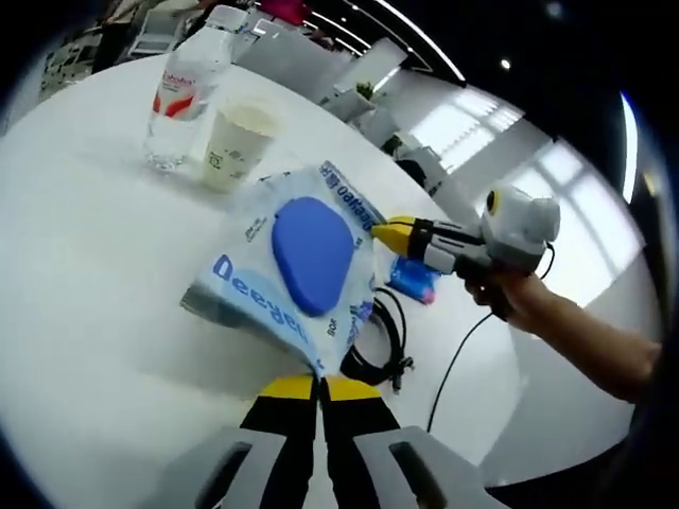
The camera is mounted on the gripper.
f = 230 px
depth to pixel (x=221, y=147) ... 0.176 meters
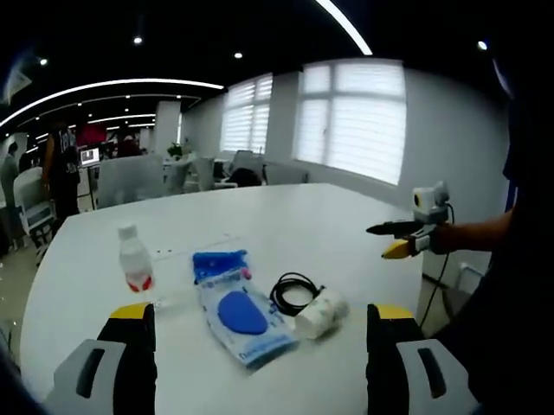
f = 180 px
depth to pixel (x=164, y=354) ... 0.203 meters
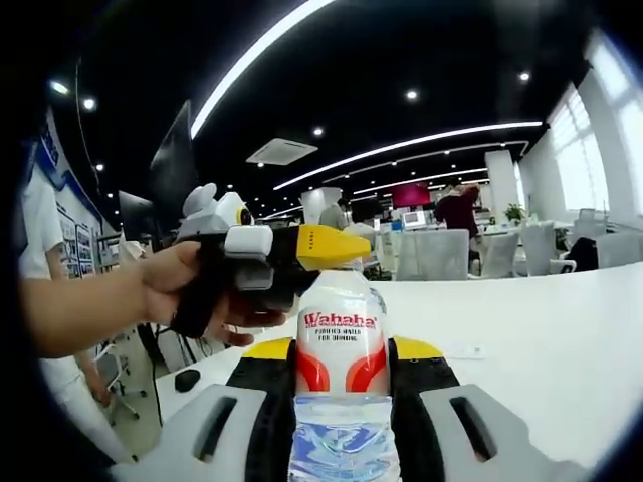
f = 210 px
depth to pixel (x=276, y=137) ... 3.101 meters
